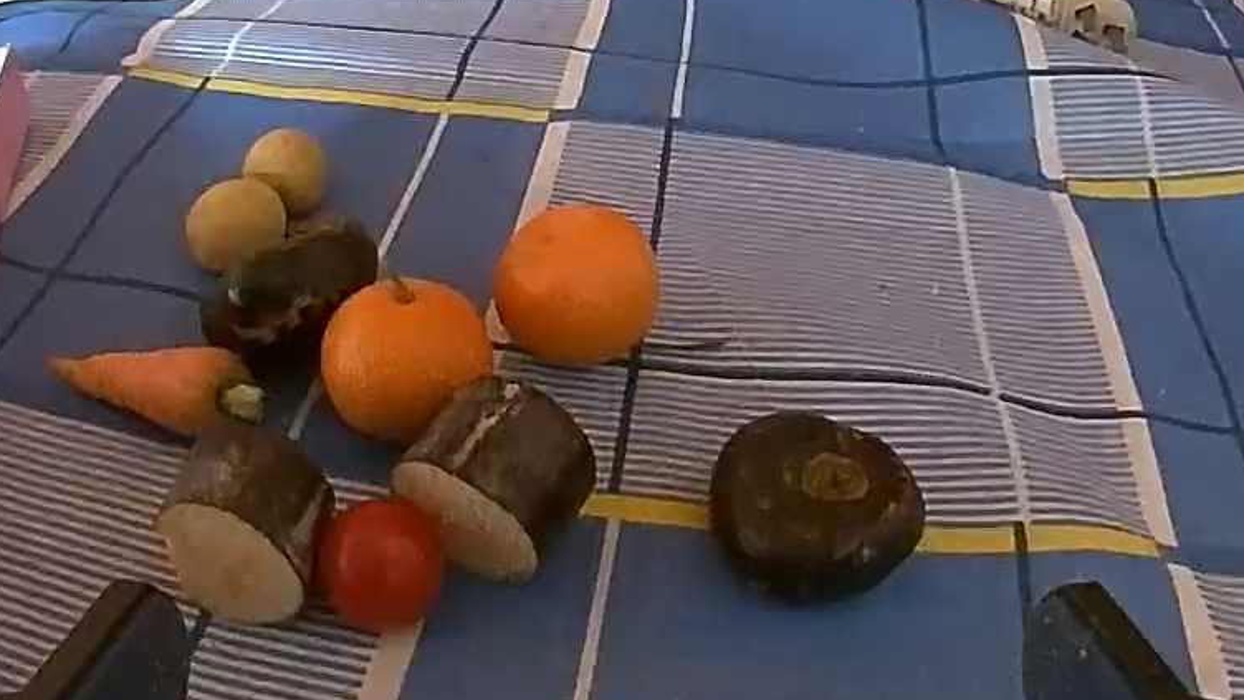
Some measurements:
(1) If you crop this photo from the bottom edge upward, is the tomato @ (381, 551) the last of the two to be cut away, compared with the carrot?
Solution: no
(2) If the carrot stays put and the tomato @ (381, 551) is nudged so they separate, which way is the tomato @ (381, 551) nudged, left or right, as the camera sees it?
Solution: right
(3) Which way would a fan aimed from the carrot at the tomato @ (381, 551) push the air, left or right as seen by the camera?
Solution: right
